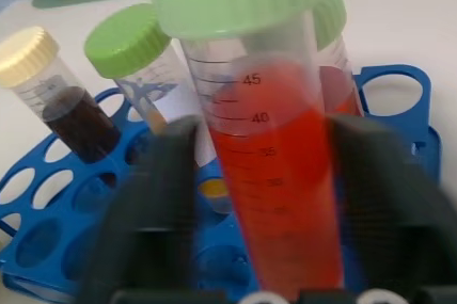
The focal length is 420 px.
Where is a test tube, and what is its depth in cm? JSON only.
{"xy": [24, 64], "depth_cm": 19.0}
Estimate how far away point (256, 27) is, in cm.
8.3
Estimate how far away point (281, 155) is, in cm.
10.3
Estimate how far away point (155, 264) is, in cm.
7.7
